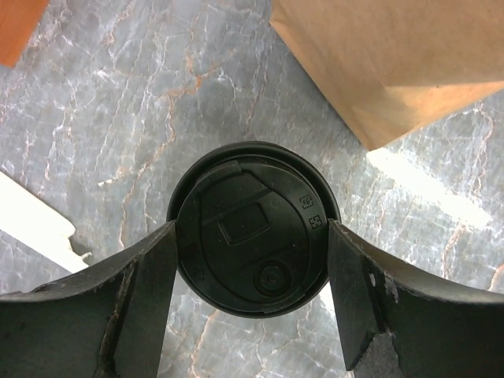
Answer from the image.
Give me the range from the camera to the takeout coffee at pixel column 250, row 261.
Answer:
about 141 mm
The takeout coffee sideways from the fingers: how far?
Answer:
left 1 mm
